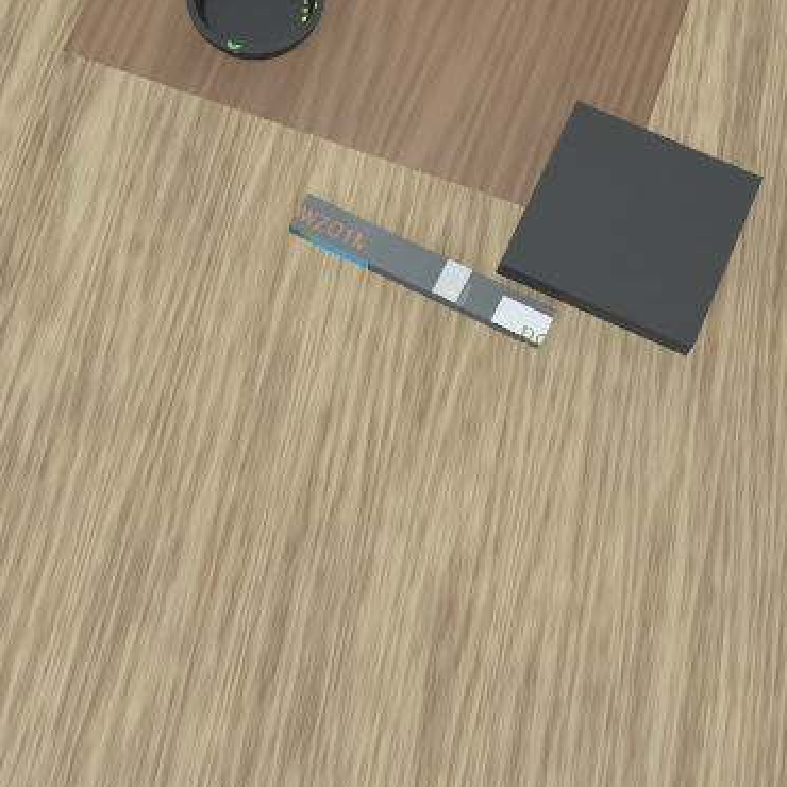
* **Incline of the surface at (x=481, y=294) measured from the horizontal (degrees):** 0
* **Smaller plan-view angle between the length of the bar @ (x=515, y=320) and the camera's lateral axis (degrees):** 26
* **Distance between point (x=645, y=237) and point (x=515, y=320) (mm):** 59
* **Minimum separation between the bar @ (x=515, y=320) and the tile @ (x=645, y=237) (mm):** 6
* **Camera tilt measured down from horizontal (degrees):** 72
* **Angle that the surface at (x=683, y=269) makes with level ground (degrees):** 0
